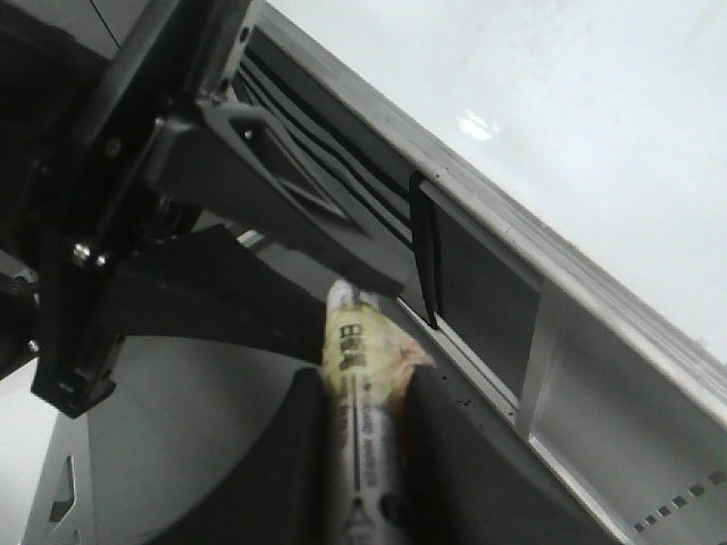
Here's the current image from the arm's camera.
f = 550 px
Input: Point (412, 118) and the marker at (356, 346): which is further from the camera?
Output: Point (412, 118)
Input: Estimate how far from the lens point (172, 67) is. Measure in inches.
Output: 5.8 inches
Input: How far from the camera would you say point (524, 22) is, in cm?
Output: 28.5 centimeters
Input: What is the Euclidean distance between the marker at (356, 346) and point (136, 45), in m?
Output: 0.094 meters
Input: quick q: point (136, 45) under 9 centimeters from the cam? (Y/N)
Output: N
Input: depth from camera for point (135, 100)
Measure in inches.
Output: 5.6 inches
